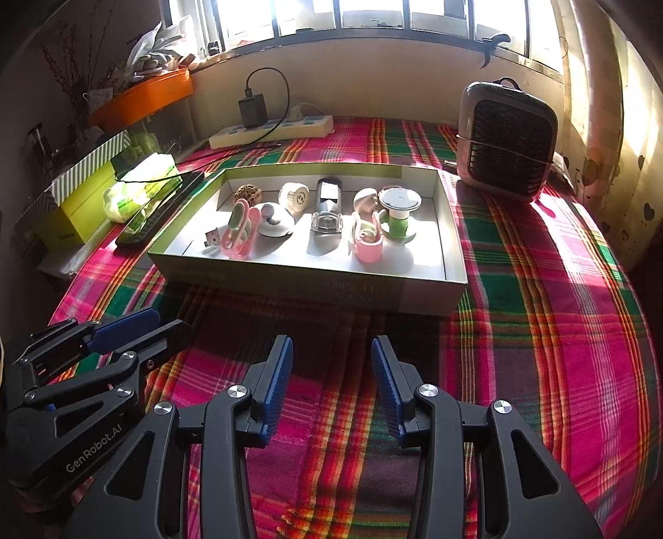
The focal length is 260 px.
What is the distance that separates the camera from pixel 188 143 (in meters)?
0.51

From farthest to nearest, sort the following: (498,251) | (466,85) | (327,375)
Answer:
1. (466,85)
2. (498,251)
3. (327,375)

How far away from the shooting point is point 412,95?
41.6 cm

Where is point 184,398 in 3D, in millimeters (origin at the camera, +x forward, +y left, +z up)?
(135, 96, -79)

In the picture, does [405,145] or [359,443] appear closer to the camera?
[359,443]

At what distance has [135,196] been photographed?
29.6 centimetres

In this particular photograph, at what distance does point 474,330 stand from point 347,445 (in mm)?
108

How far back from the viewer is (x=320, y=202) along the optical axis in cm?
21.7

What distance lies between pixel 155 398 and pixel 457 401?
0.18 metres

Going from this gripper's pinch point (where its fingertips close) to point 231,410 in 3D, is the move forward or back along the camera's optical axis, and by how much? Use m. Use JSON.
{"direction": "back", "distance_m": 0.063}

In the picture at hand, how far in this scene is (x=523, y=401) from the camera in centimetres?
11.0

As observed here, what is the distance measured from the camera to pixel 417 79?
384 mm

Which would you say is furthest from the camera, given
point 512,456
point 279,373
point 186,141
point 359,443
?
point 186,141

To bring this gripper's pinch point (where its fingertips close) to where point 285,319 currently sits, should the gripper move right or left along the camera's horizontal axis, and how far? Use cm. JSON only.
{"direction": "left", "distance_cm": 3.1}

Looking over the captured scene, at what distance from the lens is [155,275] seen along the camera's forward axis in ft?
0.70

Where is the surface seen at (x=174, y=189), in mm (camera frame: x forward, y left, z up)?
(342, 251, 145)

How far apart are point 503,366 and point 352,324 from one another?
106 millimetres

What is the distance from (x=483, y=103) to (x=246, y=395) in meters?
0.30

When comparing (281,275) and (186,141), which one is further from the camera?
(186,141)

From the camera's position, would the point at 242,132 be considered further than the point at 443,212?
Yes

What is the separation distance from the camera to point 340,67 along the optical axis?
40.0 centimetres

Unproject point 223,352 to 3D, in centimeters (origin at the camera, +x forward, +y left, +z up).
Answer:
(15.7, 7.1, -5.0)

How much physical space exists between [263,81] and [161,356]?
1.938ft

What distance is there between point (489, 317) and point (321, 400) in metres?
0.12

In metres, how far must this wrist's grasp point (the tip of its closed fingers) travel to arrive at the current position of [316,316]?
0.04

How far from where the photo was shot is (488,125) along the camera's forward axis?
19.1cm

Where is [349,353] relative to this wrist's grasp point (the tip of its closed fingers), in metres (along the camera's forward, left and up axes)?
(0.021, -0.011, -0.009)
